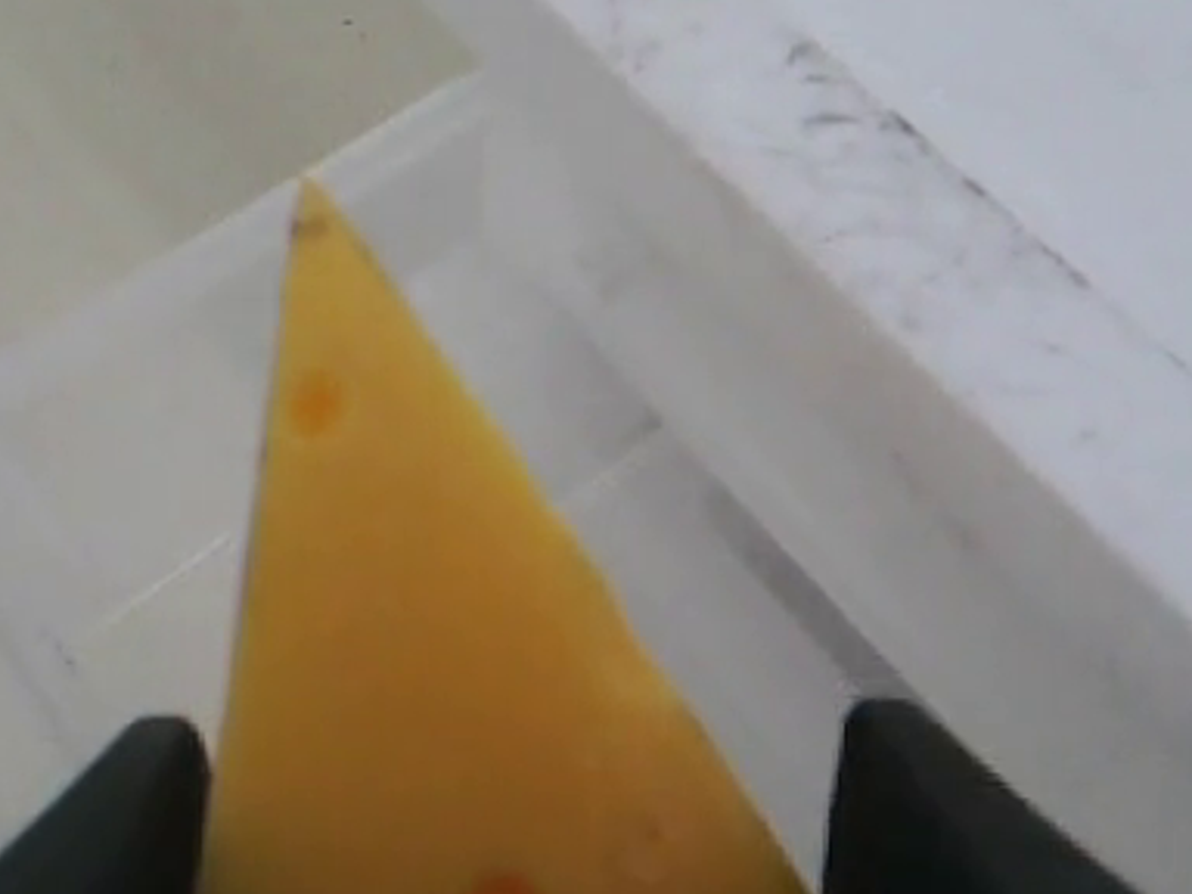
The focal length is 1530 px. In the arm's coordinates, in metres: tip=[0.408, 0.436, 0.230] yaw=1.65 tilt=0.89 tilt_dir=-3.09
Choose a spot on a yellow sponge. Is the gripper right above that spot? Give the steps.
Yellow sponge: at (417, 569)
Spot straight below the gripper: (513, 818)
Gap right in the image ≈ -0.009 m
Gap up in the image ≈ 0.017 m
Image right, in the arm's axes = (cos(yaw), sin(yaw)) = (cos(1.65), sin(1.65)) = (-0.079, 0.997)
Image up, in the arm's axes = (-sin(yaw), cos(yaw)) = (-0.997, -0.079)
Move = gap right × image right + gap up × image up = -0.009 × (-0.079, 0.997) + 0.017 × (-0.997, -0.079) = (-0.016, -0.010) m
New position = tip + move = (0.408, 0.436) + (-0.016, -0.010) = (0.392, 0.426) m
Distance to move = √((-0.016)² + (-0.010)²) = 0.019 m
Lined up (within 0.02 m)? 0.019 < 0.02, so yes
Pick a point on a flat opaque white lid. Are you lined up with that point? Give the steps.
Flat opaque white lid: at (1146, 135)
Spot straight below the gripper: (513, 818)
Gap right in the image ≈ 0.064 m
Gap up in the image ≈ 0.070 m
Image right, in the arm's axes = (cos(yaw), sin(yaw)) = (cos(1.65), sin(1.65)) = (-0.079, 0.997)
Image up, in the arm's axes = (-sin(yaw), cos(yaw)) = (-0.997, -0.079)
Move = gap right × image right + gap up × image up = 0.064 × (-0.079, 0.997) + 0.070 × (-0.997, -0.079) = (-0.075, 0.058) m
New position = tip + move = (0.408, 0.436) + (-0.075, 0.058) = (0.333, 0.494) m
Distance to move = √((-0.075)² + 0.058²) = 0.095 m
Lined up (within 0.02 m)? 0.095 ≥ 0.02, so no
